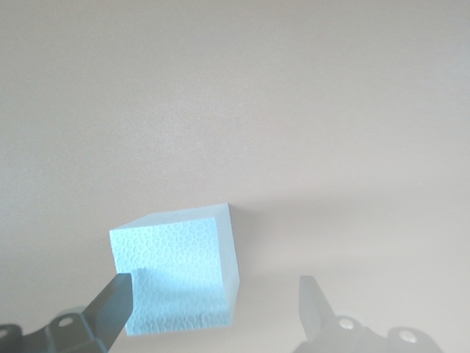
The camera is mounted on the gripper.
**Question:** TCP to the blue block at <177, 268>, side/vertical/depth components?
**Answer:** 0.020 m to the left; 0.015 m up; 0.017 m back

